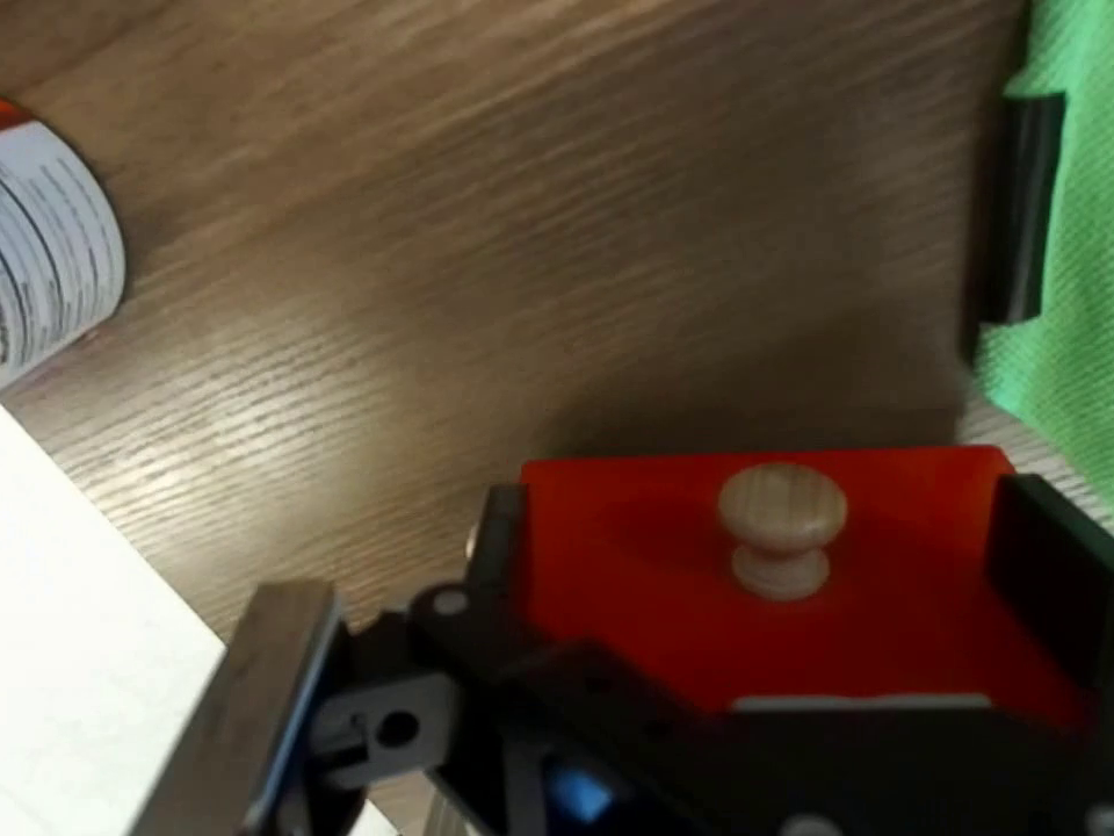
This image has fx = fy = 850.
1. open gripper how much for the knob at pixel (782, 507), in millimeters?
21 millimeters
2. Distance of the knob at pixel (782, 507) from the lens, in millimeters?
161 millimeters
